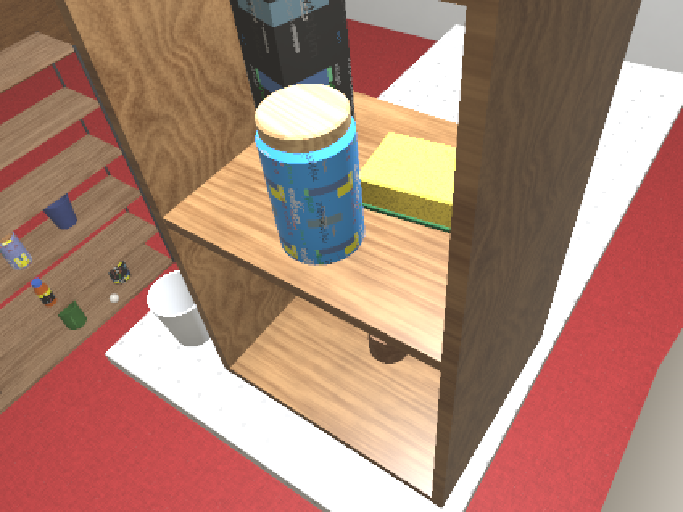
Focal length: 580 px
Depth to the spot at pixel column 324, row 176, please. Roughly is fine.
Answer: 17 inches.
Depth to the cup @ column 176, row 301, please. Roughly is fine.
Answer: 32 inches.
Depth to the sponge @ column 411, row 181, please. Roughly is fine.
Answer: 20 inches.
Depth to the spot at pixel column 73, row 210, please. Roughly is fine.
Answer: 73 inches.
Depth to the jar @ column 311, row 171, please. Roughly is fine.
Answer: 17 inches.
